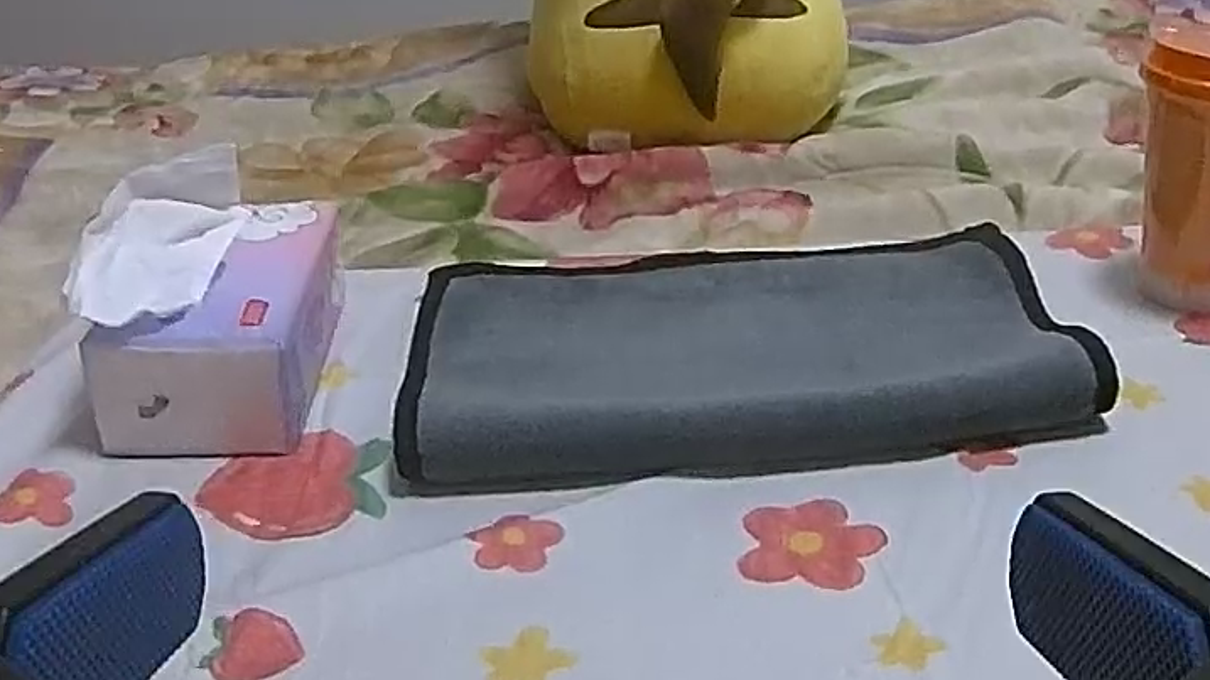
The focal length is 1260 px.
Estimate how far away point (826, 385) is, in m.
0.517
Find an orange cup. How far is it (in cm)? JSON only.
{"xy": [1205, 171], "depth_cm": 57.4}
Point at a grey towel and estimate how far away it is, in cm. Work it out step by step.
Pixel: (741, 365)
Edges: (401, 386), (1096, 334)
Span in pixels = √((1096 − 401)² + (386 − 334)²) = 697 px
Real span ≈ 30.4 cm
Distance = focal length × real span ÷ span in pixels = 1260 × 30.4 ÷ 697 = 55.0 cm
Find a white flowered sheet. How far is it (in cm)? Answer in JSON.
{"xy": [691, 618], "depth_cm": 41.4}
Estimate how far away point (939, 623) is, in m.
0.402
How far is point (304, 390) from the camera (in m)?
0.540
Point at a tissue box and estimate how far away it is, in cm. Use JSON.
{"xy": [210, 331], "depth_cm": 50.2}
